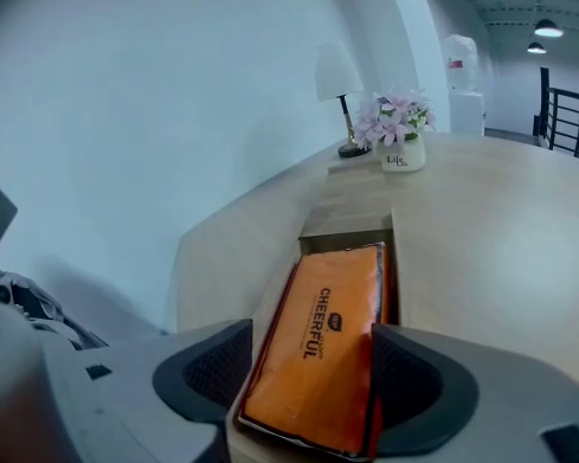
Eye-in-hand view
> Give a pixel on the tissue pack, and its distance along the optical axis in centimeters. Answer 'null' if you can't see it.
(323, 339), 10.4 cm
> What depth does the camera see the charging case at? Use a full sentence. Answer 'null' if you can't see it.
null
